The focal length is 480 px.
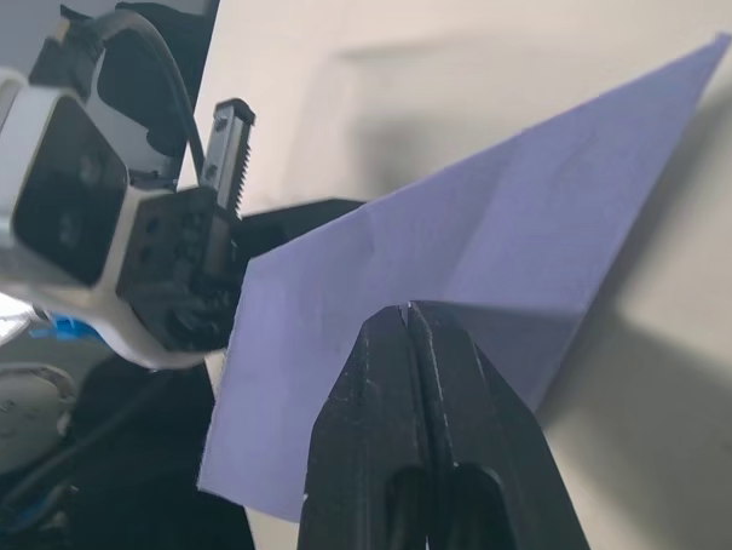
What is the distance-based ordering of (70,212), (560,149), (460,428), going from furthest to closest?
1. (70,212)
2. (560,149)
3. (460,428)

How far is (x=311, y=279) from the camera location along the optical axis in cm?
12.3

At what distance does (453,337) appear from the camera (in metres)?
0.075

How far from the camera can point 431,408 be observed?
0.214 feet

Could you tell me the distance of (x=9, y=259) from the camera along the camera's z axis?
11.7 cm

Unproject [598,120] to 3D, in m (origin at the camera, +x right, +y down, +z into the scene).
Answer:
(0.042, -0.028, 0.084)

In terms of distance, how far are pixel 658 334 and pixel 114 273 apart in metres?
0.141

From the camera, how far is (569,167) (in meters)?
0.088

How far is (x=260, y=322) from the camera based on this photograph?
13.2cm

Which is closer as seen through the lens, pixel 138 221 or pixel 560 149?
pixel 560 149

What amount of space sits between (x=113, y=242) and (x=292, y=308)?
0.060 m

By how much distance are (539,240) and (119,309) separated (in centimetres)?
12.1

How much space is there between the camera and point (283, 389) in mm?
125

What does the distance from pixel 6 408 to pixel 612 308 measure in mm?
302

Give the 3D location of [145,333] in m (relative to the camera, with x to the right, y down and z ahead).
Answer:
(-0.070, 0.019, 0.151)

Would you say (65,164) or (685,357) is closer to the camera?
(685,357)

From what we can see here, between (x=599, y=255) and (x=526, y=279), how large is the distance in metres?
0.014

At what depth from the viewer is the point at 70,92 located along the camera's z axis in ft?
0.373

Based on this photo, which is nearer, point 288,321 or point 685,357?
point 685,357

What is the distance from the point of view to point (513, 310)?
0.303ft

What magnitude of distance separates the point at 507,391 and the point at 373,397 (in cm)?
2.0

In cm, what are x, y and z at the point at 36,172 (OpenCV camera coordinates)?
(-7.4, -2.3, 10.6)

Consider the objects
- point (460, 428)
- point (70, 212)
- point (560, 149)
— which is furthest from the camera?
point (70, 212)
